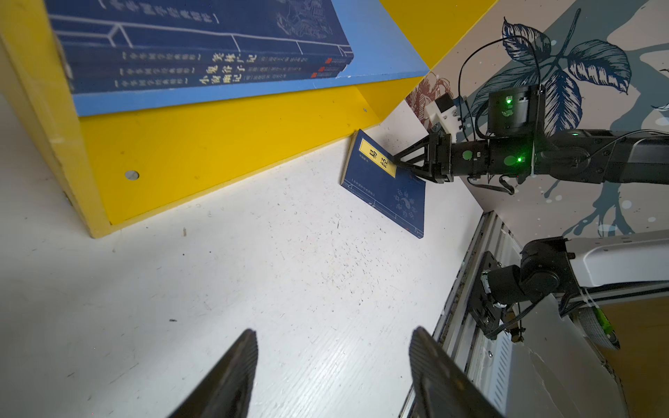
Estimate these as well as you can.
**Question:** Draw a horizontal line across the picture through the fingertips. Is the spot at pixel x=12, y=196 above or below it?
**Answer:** The spot at pixel x=12, y=196 appears above the fingertips in the picture.

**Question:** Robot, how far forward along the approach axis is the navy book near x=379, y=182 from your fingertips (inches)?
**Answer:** About 13 in along the axis.

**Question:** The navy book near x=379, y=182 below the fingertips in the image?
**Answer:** No.

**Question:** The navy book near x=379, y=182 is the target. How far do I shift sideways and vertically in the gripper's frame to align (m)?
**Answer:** It's 0.09 m right and 0.07 m down in the gripper's frame.

